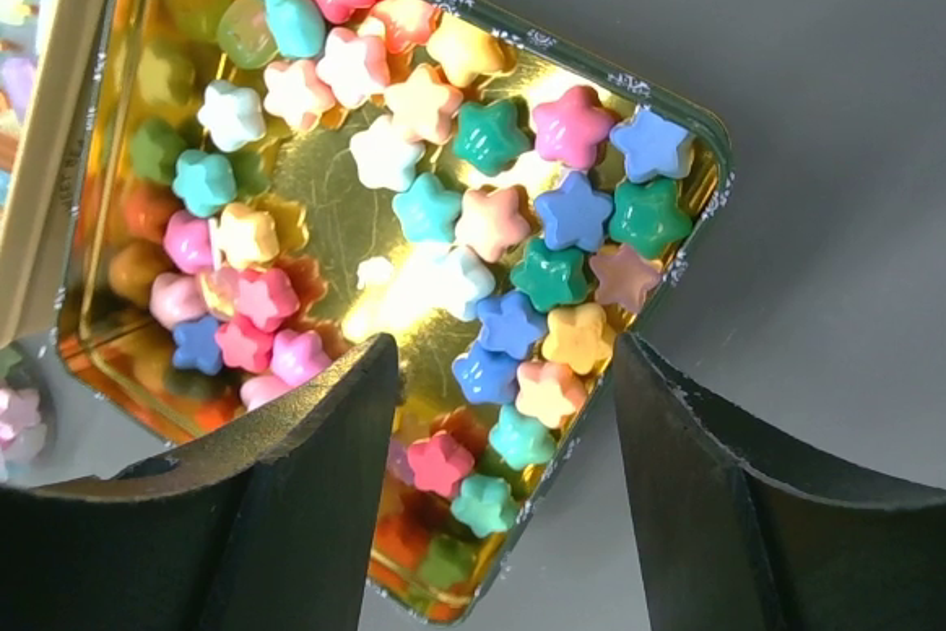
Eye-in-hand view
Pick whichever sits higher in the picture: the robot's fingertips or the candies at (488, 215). In the picture, the candies at (488, 215) appears higher than the robot's fingertips.
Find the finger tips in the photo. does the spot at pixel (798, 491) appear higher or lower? The spot at pixel (798, 491) is lower in the photo.
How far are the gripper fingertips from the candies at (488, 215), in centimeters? 5.7 cm in a straight line.
